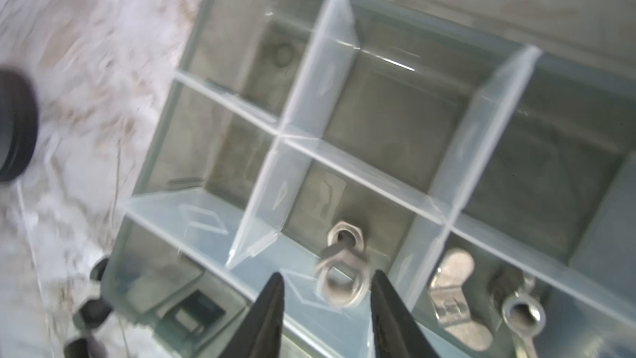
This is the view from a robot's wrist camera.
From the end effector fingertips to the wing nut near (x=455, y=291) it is 7 centimeters.
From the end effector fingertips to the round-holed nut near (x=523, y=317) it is 10 centimeters.
